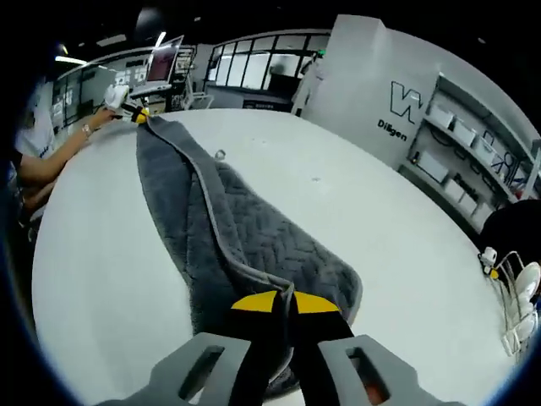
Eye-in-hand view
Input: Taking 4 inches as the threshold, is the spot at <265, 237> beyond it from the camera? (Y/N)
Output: Y
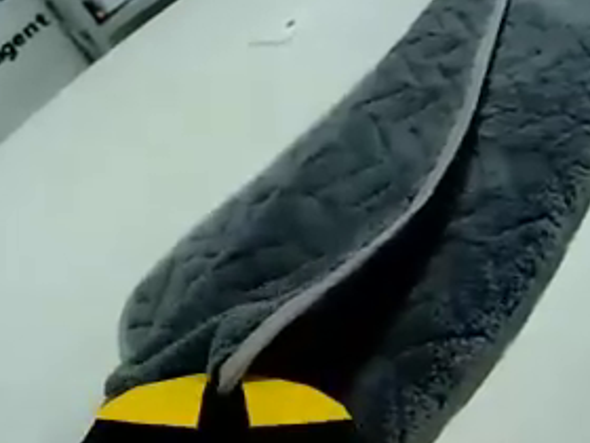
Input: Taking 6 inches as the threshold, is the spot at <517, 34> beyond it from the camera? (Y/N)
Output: Y
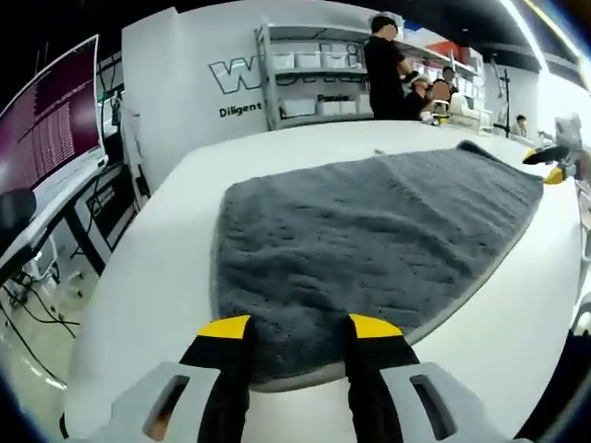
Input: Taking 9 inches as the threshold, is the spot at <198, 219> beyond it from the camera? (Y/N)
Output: Y
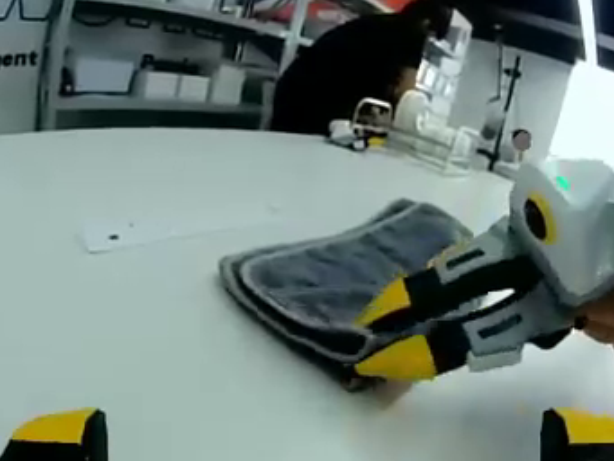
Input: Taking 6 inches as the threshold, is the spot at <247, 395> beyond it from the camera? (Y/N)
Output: Y
